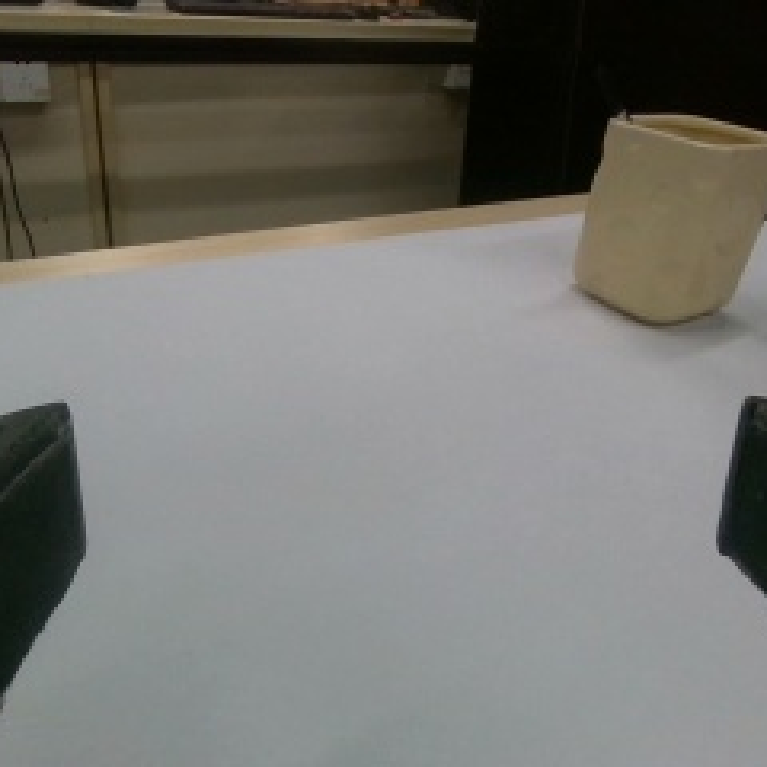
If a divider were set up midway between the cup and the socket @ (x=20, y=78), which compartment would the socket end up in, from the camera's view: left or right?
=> left
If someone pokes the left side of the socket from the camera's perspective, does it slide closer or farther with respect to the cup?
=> closer
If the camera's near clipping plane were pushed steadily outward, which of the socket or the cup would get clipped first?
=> the cup
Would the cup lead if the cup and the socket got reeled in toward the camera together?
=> yes
